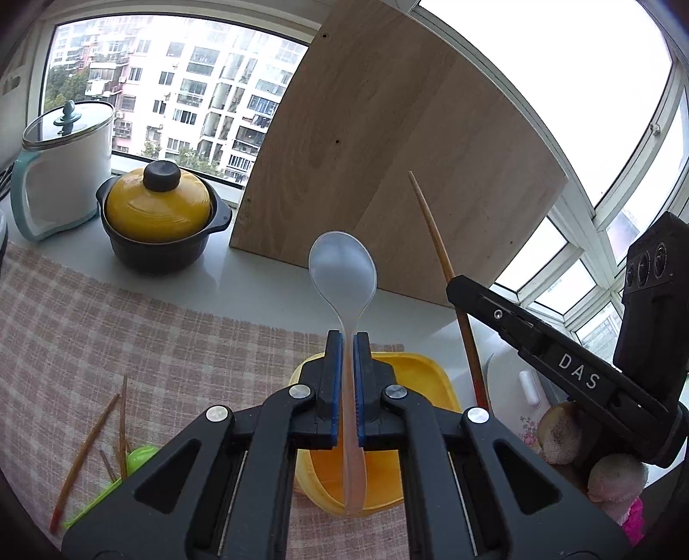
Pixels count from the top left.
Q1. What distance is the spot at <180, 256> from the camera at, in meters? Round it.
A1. Around 0.26 m

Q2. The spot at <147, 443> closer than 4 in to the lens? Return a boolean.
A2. False

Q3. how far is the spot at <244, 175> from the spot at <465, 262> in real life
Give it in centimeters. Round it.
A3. Around 43 cm

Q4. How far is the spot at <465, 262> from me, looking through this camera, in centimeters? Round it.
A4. Around 47 cm

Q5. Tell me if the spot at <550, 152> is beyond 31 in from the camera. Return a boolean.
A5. False

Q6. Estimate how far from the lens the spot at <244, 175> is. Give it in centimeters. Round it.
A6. Around 42 cm

